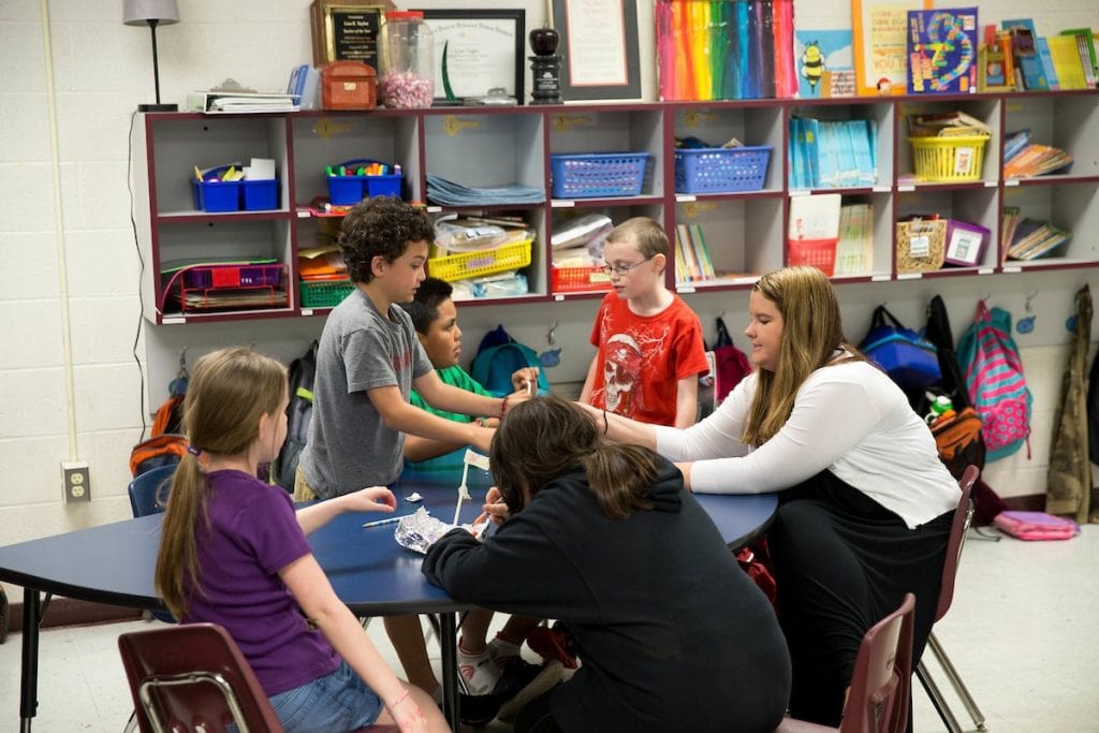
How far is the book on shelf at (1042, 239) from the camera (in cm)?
541.4
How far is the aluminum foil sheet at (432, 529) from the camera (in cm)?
273.4
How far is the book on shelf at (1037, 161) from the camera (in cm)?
530.5
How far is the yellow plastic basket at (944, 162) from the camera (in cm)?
512.9
